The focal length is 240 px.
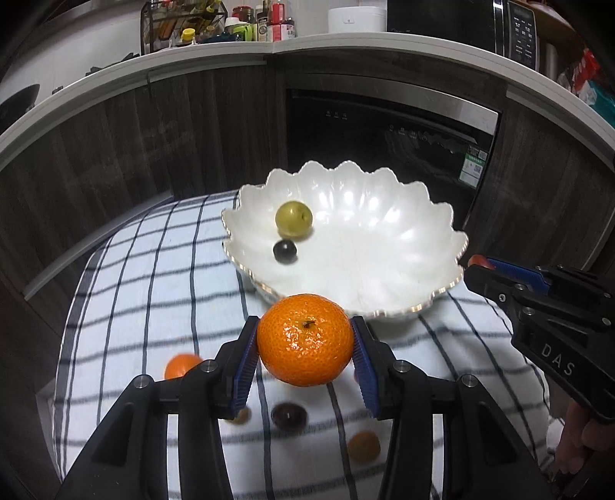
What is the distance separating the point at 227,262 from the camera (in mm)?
297

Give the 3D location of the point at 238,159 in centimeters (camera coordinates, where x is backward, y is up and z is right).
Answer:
(-67.8, 32.3, -21.0)

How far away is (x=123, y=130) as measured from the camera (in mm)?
371

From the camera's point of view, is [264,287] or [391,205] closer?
[264,287]

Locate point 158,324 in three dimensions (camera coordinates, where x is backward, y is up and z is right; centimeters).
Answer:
(-22.4, -7.1, -16.5)

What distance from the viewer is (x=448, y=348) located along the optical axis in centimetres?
19.9

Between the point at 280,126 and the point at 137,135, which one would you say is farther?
the point at 280,126

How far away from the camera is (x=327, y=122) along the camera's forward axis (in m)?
0.57

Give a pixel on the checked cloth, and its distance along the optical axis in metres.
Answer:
(154, 292), 0.254 metres

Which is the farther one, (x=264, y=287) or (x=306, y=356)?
(x=264, y=287)

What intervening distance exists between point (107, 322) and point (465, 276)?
374mm

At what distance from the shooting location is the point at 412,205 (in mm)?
315

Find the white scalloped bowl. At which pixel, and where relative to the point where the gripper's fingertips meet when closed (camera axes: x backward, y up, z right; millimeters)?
(404,285), offset (-122, 8, 114)

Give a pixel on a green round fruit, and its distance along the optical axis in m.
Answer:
(293, 218), 0.293 m

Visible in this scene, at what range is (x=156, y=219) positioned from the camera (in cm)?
36.9

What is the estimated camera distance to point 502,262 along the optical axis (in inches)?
4.90

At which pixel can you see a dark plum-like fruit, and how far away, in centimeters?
[289, 416], 15.0 centimeters

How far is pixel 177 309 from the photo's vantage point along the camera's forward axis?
9.52 inches

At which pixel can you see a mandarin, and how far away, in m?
(305, 339), 0.091 m

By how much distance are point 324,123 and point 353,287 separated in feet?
1.71

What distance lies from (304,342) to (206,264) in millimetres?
242

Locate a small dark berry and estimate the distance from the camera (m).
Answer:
(285, 251), 0.277 m

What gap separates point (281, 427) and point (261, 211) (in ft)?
0.86
